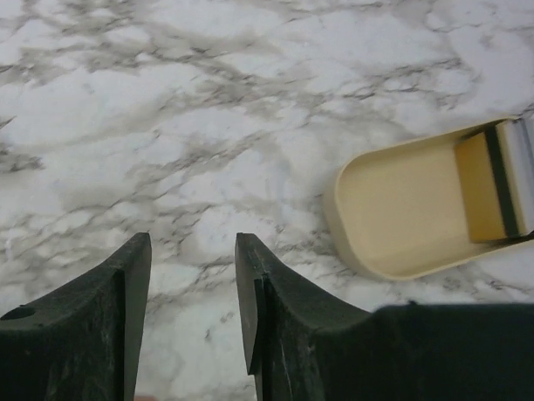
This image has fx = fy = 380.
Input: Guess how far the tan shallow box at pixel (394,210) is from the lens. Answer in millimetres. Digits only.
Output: 326
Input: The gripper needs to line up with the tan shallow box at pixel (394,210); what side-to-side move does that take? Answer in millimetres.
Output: right 167
